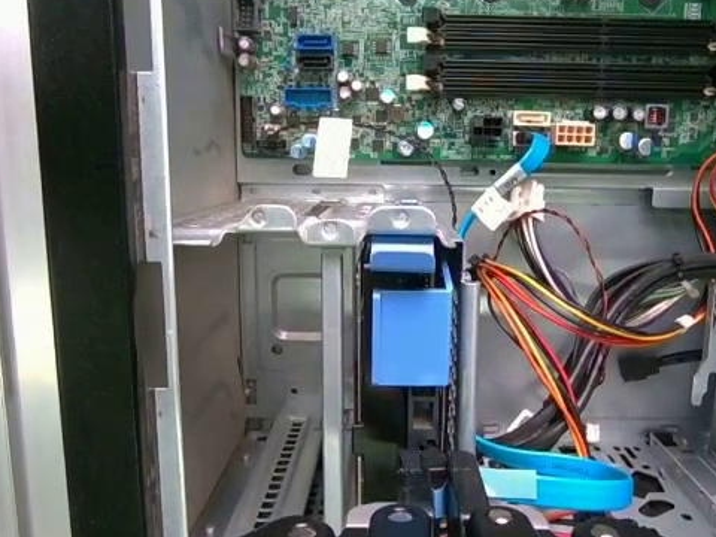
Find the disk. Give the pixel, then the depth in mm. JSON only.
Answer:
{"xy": [412, 333], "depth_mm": 155}

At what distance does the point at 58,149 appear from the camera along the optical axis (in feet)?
0.445

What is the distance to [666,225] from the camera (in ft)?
0.966

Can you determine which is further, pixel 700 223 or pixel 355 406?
pixel 700 223

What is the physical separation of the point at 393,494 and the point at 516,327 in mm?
102

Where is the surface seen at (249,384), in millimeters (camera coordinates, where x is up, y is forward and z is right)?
(-62, 323, -57)

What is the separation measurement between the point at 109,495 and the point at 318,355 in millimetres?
175

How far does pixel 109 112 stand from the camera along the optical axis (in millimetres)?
134

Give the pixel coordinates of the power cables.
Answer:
(579, 316)

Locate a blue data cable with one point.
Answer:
(557, 481)

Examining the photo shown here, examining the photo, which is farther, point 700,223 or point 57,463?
point 57,463

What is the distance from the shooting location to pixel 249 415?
327mm

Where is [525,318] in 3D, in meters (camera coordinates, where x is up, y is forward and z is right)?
(-0.021, 0.245, 0.071)

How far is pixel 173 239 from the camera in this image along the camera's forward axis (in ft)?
0.510

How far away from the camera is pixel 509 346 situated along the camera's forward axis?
0.314 meters

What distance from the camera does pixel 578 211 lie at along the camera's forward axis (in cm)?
29.5

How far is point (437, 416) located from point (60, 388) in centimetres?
9.6

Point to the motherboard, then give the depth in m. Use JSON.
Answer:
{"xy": [519, 17], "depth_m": 0.266}

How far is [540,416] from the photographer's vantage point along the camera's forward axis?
0.246m

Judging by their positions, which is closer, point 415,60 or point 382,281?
point 382,281

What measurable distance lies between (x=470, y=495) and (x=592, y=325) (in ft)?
0.443
